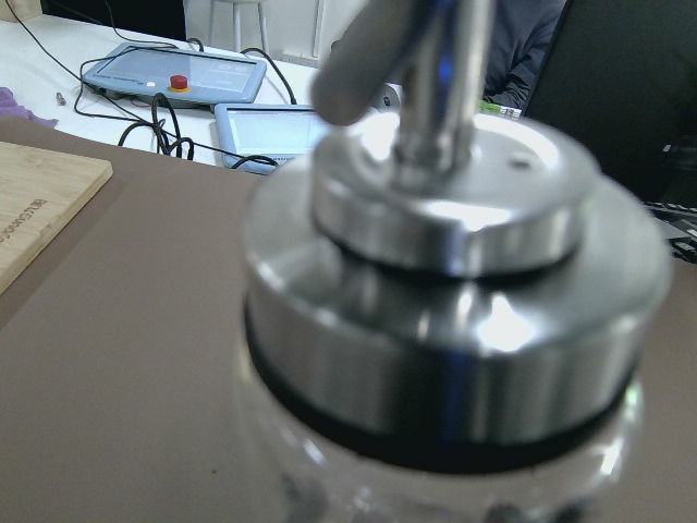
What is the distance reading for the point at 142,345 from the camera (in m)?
0.363

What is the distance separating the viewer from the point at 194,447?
0.310 meters

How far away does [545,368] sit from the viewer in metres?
0.265

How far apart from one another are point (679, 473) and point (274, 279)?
0.313 meters

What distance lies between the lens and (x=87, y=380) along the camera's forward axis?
33.4cm

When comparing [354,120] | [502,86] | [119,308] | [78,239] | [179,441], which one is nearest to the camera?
[354,120]

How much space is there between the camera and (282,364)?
271mm

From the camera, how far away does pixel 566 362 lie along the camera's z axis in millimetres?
277

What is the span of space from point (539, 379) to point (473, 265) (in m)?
0.069

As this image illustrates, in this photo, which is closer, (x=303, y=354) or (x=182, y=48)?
(x=303, y=354)

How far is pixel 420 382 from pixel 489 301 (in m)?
0.062

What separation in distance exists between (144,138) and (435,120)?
655 millimetres

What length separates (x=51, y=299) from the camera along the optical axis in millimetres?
382

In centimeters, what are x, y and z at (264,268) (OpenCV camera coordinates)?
(-4.9, 0.5, 28.9)

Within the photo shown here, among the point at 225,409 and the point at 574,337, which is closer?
the point at 574,337

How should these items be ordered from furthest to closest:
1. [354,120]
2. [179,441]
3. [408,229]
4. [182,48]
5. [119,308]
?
[182,48] > [119,308] > [179,441] > [408,229] > [354,120]

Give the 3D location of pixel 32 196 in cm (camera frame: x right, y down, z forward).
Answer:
(-28.2, -5.6, 44.6)

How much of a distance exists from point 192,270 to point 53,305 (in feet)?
0.346

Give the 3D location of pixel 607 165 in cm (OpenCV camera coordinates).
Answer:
(29.2, -10.8, 57.0)

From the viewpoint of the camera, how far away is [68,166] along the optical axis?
49.2 centimetres

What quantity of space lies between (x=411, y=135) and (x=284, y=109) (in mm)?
656

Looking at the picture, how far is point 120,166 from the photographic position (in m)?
0.535
